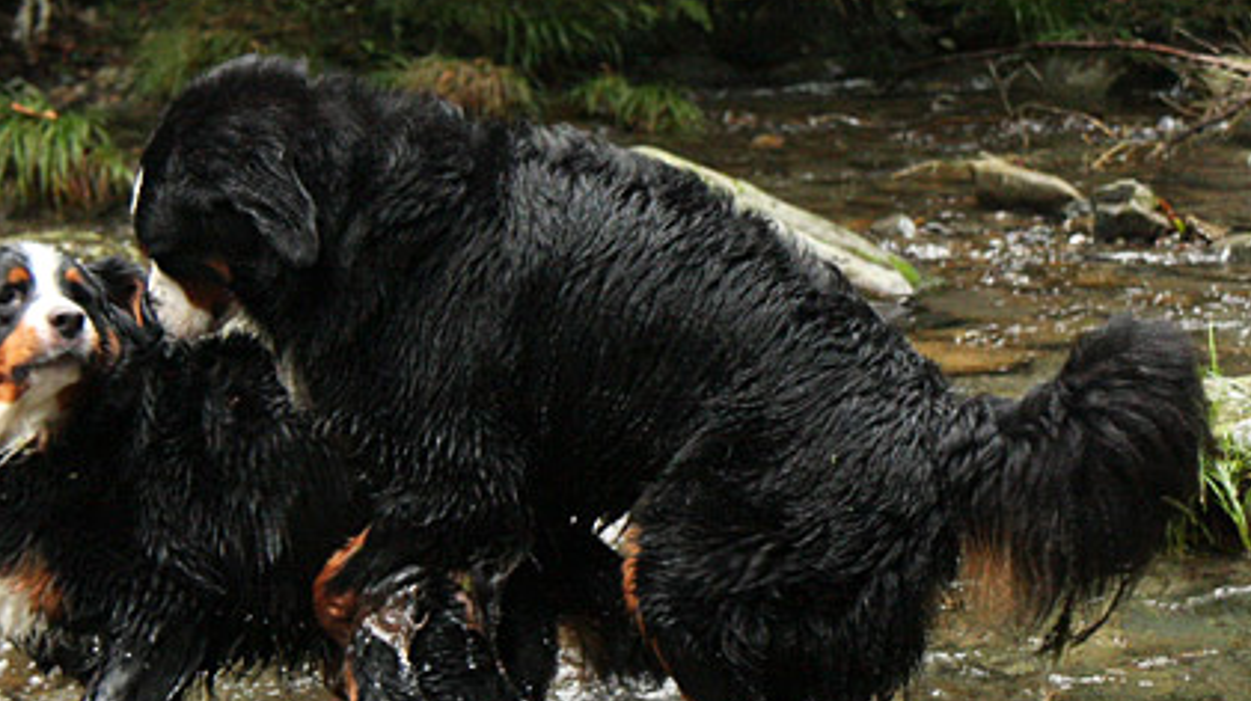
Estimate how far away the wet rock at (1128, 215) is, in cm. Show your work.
Endpoints: (1091, 215), (1173, 215)
Physical span: about 39.3 cm
Span in pixels = 1173 - 1091 = 82 px
Focal length: about 1780 px
Depth = focal length * physical span / span in pixels = 1780 * 39.3 / 82 = 853.1 cm
